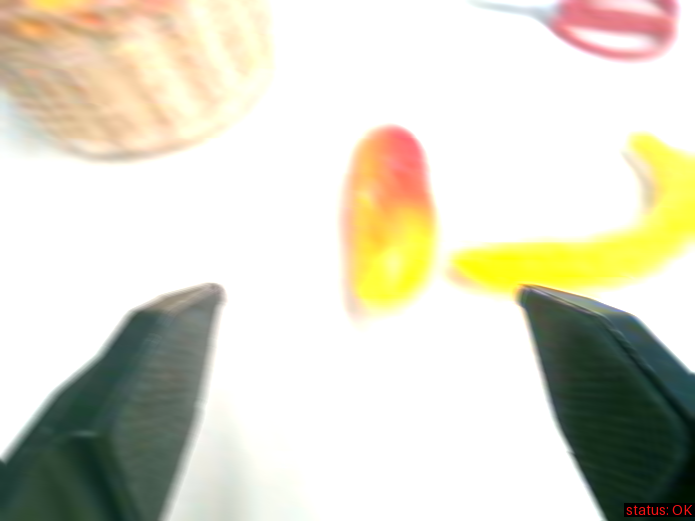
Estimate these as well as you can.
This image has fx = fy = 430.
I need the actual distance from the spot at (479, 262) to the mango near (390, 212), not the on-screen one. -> 6 cm
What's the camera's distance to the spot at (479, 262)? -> 23 cm
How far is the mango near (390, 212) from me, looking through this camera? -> 21 cm
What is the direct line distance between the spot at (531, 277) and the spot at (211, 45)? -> 23 cm
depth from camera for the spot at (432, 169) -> 28 cm
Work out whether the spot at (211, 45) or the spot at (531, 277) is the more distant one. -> the spot at (211, 45)
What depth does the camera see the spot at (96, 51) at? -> 23 cm
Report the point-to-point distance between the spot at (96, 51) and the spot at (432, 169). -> 21 cm
